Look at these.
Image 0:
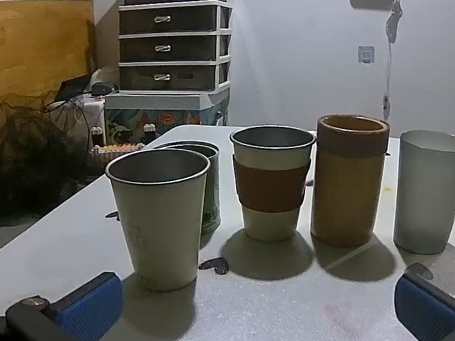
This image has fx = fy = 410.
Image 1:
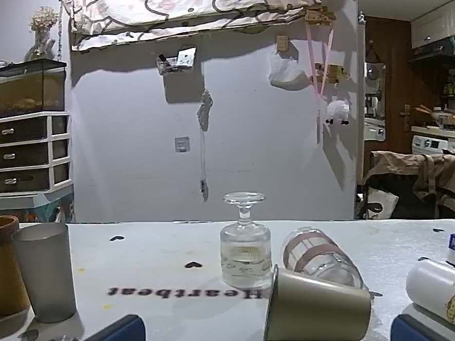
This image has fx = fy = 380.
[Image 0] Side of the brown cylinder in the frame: right.
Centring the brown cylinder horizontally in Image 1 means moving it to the right.
